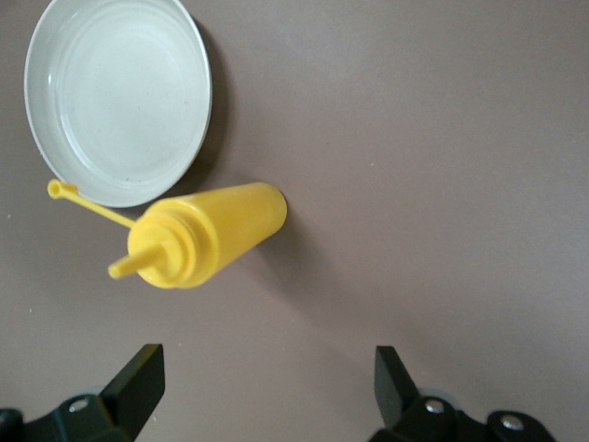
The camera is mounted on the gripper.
the point at x=429, y=304-the point at x=131, y=239 closer to camera = the point at x=131, y=239
lens-to-point at x=128, y=41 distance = 327 mm
distance the point at x=290, y=291 to the point at x=128, y=41 = 270 mm
proximity winner the point at x=100, y=359 vs the point at x=290, y=291 = the point at x=290, y=291
